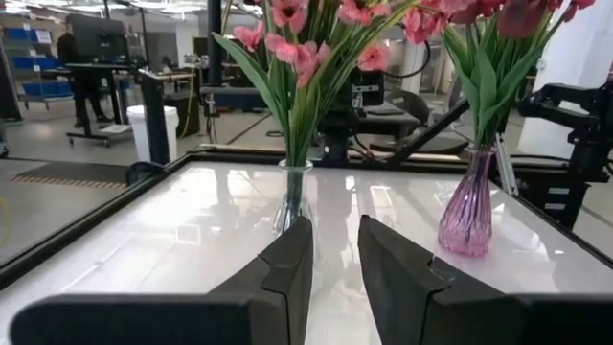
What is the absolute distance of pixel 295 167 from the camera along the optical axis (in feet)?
0.997

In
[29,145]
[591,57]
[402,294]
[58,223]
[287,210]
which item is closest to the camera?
[402,294]

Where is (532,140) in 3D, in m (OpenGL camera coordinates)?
(2.603, 0.415, -3.587)

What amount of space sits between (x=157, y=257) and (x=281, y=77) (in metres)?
0.299

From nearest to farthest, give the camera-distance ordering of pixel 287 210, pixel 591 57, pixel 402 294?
pixel 402 294 < pixel 287 210 < pixel 591 57

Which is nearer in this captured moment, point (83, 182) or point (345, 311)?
point (345, 311)

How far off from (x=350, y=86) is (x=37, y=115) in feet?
21.861

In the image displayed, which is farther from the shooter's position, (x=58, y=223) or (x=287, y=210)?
(x=58, y=223)

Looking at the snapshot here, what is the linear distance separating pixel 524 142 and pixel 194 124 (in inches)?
176.09

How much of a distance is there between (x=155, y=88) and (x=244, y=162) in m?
1.800

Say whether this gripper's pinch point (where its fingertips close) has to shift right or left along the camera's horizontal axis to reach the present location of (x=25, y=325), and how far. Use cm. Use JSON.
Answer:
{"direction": "left", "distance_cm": 4.3}

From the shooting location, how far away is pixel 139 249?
1.387 ft

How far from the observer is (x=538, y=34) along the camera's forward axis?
30.3 centimetres

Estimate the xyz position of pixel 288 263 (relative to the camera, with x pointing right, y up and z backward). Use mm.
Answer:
(-5, -20, -71)

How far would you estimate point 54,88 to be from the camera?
4.565 meters

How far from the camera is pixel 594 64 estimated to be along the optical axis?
2.816 metres

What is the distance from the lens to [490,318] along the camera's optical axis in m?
0.041

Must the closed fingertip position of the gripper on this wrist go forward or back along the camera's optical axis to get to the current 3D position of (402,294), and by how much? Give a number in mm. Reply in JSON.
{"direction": "back", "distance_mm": 41}

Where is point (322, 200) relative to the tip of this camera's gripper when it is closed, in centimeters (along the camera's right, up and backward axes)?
(1.5, -2.8, -48.3)

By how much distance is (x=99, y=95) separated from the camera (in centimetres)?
400.1

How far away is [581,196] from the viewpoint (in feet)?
2.458

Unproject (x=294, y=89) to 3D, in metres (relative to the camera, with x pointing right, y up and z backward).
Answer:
(-0.012, 0.073, -0.261)

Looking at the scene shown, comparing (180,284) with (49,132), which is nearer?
(180,284)

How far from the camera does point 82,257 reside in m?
0.402

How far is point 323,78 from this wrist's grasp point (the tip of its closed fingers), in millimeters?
163

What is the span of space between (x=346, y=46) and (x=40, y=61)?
5.887 metres

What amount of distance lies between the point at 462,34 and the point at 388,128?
0.820m
